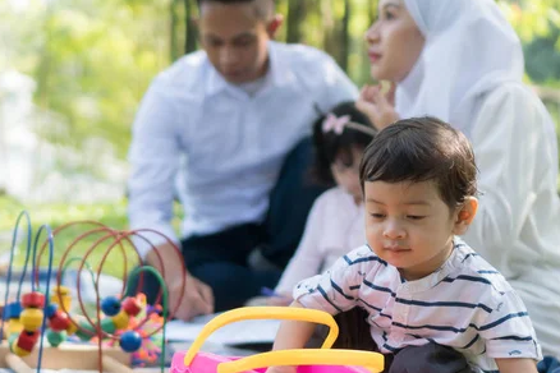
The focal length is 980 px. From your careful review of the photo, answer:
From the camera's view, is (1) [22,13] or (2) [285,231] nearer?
(2) [285,231]

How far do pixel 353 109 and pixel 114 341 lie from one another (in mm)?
1065

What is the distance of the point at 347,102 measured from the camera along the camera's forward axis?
320cm

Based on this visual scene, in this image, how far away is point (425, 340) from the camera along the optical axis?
1773 mm

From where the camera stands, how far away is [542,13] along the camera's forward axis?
23.7ft

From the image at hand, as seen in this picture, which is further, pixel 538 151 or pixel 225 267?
pixel 225 267

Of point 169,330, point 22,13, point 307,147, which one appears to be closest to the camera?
point 169,330

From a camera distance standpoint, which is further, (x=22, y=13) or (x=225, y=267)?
(x=22, y=13)

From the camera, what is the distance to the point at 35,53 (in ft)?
54.1

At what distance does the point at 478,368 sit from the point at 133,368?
115 centimetres

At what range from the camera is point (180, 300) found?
2.87 meters

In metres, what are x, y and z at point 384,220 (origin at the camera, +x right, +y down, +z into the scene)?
(0.18, 0.06, 1.67)

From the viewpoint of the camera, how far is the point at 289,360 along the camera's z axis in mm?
1524

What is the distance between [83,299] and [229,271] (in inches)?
27.7

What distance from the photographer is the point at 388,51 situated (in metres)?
2.71

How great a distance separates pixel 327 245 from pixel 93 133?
11.8m

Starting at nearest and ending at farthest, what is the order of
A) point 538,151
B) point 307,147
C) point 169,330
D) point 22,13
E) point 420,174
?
point 420,174 < point 538,151 < point 169,330 < point 307,147 < point 22,13

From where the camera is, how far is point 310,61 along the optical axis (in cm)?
375

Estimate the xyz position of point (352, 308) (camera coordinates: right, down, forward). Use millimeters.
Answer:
(141, 238, 1908)

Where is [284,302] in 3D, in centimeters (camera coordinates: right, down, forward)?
(1, 35, 298)

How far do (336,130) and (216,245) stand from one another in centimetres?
81

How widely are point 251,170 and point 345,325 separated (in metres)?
1.79

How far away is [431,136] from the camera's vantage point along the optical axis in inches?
65.8
